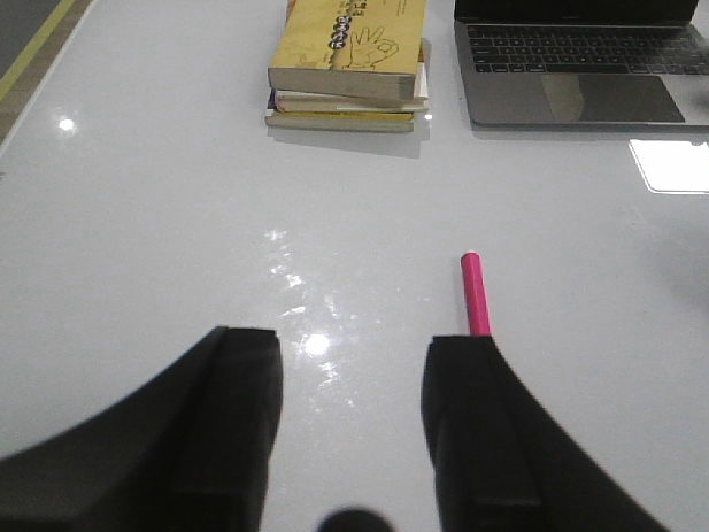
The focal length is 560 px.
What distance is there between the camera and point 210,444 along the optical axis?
85mm

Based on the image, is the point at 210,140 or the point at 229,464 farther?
the point at 210,140

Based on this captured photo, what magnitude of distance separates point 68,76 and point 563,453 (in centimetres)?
70.2

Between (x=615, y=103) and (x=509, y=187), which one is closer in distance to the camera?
(x=509, y=187)

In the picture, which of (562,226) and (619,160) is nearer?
(562,226)

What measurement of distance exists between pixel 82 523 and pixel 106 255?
1.499ft

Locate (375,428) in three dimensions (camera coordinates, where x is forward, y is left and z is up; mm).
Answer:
(387, -14, -109)

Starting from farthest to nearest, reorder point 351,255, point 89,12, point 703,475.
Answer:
1. point 89,12
2. point 351,255
3. point 703,475

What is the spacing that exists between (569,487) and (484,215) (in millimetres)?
450

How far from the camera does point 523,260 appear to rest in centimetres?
47.7

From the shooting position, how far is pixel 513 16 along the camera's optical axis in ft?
2.295

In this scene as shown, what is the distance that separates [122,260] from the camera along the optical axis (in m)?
0.474

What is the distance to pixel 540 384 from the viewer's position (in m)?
0.407

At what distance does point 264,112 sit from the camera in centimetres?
59.9

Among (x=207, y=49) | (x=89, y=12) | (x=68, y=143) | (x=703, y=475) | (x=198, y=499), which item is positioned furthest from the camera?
(x=89, y=12)

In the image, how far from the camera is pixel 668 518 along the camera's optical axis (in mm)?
353

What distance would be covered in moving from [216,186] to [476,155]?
0.256 metres

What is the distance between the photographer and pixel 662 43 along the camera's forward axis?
672mm

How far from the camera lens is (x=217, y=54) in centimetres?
66.8

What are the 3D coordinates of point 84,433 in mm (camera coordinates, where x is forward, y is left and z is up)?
(75, 35, -22)

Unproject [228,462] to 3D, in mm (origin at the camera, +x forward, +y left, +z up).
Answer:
(81, 18, -28)

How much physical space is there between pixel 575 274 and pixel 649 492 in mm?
172

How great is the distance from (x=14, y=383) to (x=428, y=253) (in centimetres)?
32.4
